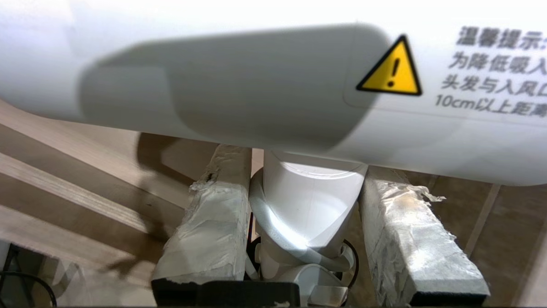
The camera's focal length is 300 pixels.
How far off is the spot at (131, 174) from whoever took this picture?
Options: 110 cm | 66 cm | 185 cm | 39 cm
39 cm
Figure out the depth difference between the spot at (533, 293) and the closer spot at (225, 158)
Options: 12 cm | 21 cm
12 cm
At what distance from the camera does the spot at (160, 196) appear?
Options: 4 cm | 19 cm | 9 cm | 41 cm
41 cm
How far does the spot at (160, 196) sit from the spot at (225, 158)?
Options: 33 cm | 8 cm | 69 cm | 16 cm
33 cm
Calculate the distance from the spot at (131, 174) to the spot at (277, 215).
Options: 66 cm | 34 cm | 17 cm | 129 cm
34 cm
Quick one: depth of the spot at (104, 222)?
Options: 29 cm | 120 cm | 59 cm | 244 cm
29 cm
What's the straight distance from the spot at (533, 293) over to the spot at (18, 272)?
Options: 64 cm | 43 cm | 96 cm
64 cm
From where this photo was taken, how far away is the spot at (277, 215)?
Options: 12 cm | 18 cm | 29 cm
12 cm
